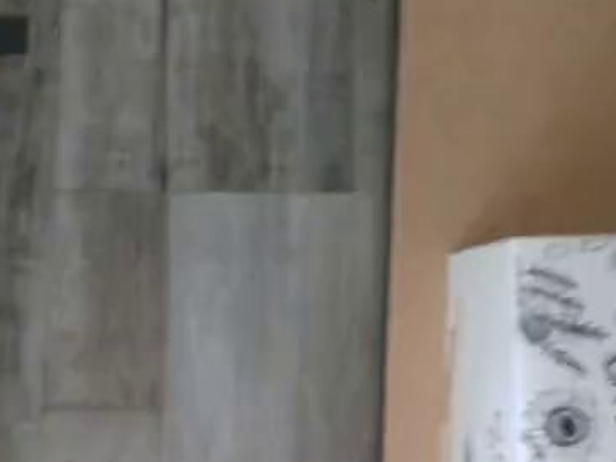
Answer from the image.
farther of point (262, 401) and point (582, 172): Point (262, 401).
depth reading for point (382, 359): 45.2 cm.
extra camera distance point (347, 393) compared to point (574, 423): 25.8 cm.
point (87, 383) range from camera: 45.7 cm.
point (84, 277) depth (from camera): 46.0 cm.
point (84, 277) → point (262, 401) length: 9.7 cm.
